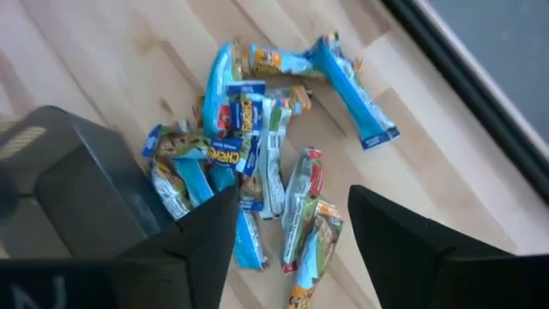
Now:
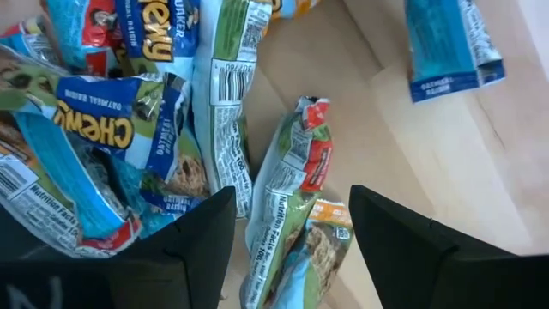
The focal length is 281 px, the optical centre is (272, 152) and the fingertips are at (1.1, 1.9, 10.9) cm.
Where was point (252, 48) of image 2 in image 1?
[284, 126]
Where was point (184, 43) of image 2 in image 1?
[257, 125]
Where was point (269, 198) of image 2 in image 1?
[294, 198]
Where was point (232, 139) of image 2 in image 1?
[275, 168]
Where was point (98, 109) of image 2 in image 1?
[226, 149]
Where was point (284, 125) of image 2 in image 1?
[299, 161]
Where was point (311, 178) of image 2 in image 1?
[314, 185]
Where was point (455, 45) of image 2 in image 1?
[371, 121]
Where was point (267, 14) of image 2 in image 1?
[289, 113]
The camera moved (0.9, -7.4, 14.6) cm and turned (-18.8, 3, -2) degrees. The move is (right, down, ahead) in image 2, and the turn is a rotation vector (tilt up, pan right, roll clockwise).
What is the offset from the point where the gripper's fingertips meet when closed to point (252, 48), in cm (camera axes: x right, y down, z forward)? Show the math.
Same point in image 1: (284, 126)
Lens distortion: small
With the camera's turn undone = (284, 126) rotated by (18.8, -3, 2) degrees = (272, 27)
Parallax in y = 27 - 48 = -21 px
Pixels from centre = 27 - 152 = -125 px
Depth = (focal length * move down - pixels from centre * move ahead) / parallax = (281 * (-7.4) - (-125) * 14.6) / (-21) = (-2079.4 - (-1825)) / (-21) = -254.4 / (-21) = 12.1 cm
Right of the camera = (x - centre x) * depth / focal length = (252 - 272) * 12.1 / 281 = -0.9 cm
Down from the camera = (y - centre y) * depth / focal length = (48 - 152) * 12.1 / 281 = -4.5 cm
From the fingertips = (right, down, depth) - fingertips = (-0.9, -4.5, 12.1) - (1.1, 1.9, 10.9) = (-2.0, -6.4, 1.2) cm
Would the fingertips close on that exact spot? no
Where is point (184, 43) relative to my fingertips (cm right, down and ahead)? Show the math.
Same point in image 1: (257, 125)
Lens distortion: small
With the camera's turn undone = (257, 125) rotated by (18.8, -3, 2) degrees = (243, 24)
Parallax in x = 243 - 184 = 59 px
Pixels from centre = 243 - 272 = -29 px
Depth = (focal length * move right - pixels from centre * move ahead) / parallax = (281 * 0.9 - (-29) * 14.6) / 59 = (252.9 - (-423.4)) / 59 = 676.3 / 59 = 11.5 cm
Right of the camera = (x - centre x) * depth / focal length = (184 - 272) * 11.5 / 281 = -3.6 cm
Down from the camera = (y - centre y) * depth / focal length = (43 - 152) * 11.5 / 281 = -4.5 cm
From the fingertips = (right, down, depth) - fingertips = (-3.6, -4.5, 11.5) - (1.1, 1.9, 10.9) = (-4.7, -6.4, 0.6) cm
Would the fingertips close on that exact spot? no
